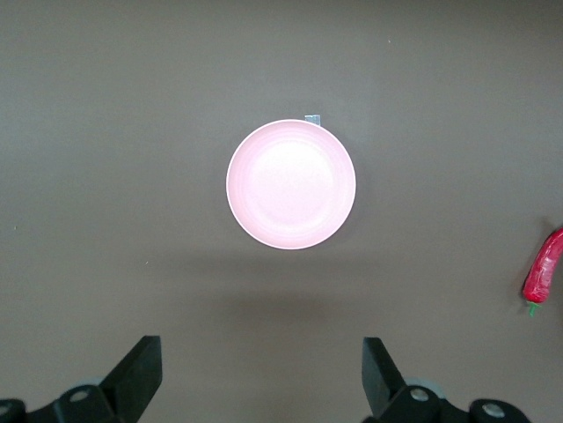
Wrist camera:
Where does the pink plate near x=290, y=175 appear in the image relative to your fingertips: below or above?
above
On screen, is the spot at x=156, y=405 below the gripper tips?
yes
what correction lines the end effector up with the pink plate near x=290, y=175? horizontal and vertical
right by 2.0 centimetres, up by 9.1 centimetres
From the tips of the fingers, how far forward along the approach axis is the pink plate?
38.2 centimetres
